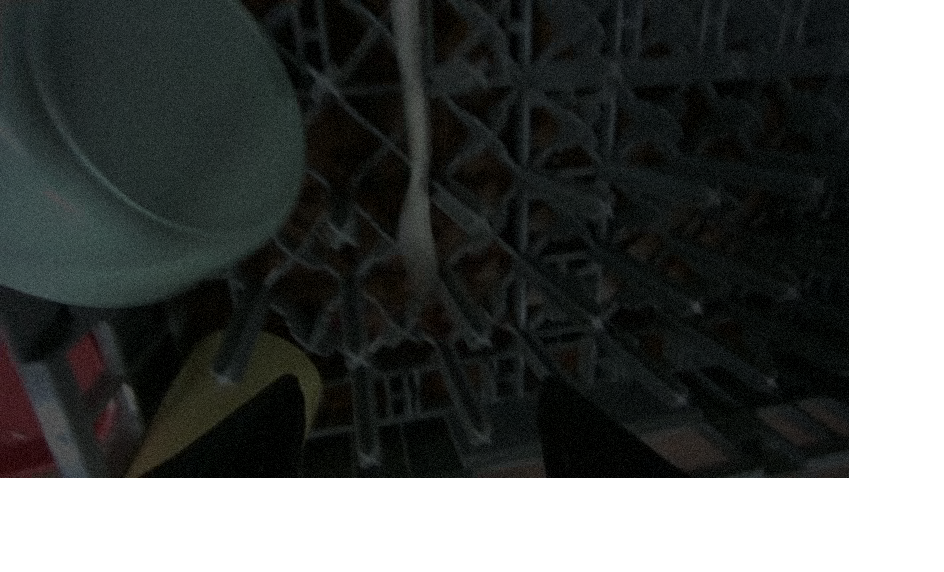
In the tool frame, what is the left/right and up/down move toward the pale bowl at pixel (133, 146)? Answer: Left 7 cm, then up 5 cm
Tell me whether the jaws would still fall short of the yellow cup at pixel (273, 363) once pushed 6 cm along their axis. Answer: Yes
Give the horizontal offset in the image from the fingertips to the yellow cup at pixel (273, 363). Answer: Left 7 cm
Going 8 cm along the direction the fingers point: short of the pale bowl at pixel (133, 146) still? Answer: No
